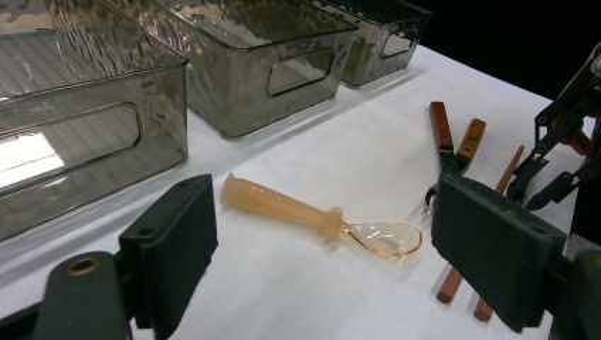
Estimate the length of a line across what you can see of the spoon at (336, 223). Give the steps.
Physical size ≈ 13.5 cm
Opposite edges: (221, 190), (419, 247)
Size in pixels = √((419 − 221)² + (247 − 190)²) = 206 px
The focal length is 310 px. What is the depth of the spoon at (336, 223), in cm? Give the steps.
Distance = focal length × physical size / size in pixels = 310 × 13.5 / 206 = 20.3 cm
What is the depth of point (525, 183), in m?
0.246
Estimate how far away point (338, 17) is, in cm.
30.0
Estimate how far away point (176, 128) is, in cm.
19.5
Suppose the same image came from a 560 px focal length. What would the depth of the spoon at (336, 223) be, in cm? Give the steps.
Distance = focal length × physical size / size in pixels = 560 × 13.5 / 206 = 36.7 cm
